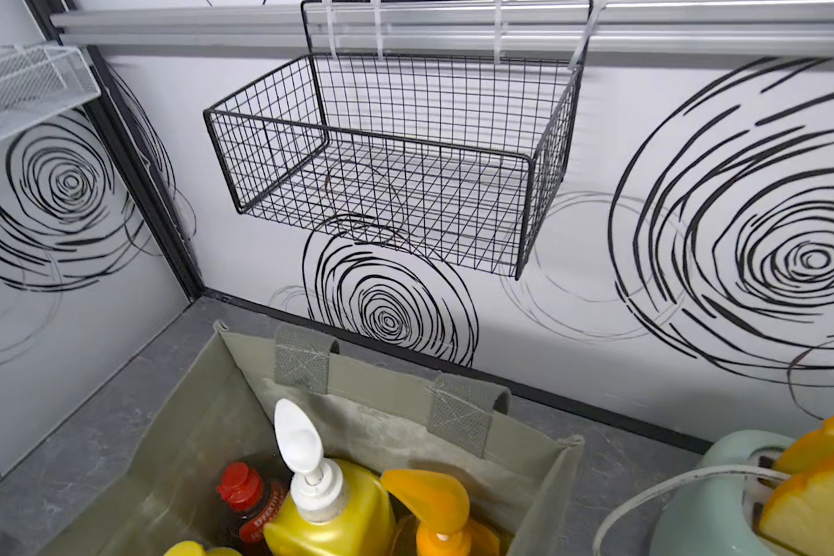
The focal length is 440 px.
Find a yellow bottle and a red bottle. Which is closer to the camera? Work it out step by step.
Yellow bottle: at (330, 535), depth ≈ 29.1 cm
Red bottle: at (255, 494), depth ≈ 33.4 cm
Comparison: 29.1 < 33.4
Closer to the camera: yellow bottle
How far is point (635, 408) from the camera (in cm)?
58.9
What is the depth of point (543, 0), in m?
0.33
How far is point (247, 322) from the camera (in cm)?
78.2
